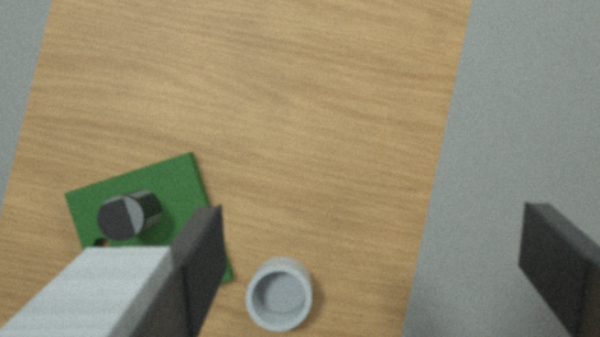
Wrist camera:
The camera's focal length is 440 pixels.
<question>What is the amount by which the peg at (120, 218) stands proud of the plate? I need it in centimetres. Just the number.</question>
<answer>3</answer>
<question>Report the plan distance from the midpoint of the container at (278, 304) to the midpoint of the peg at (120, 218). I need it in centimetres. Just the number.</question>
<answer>11</answer>
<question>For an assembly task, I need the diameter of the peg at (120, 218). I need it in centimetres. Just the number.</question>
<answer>3</answer>
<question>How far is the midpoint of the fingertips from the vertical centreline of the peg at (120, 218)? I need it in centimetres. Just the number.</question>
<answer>13</answer>
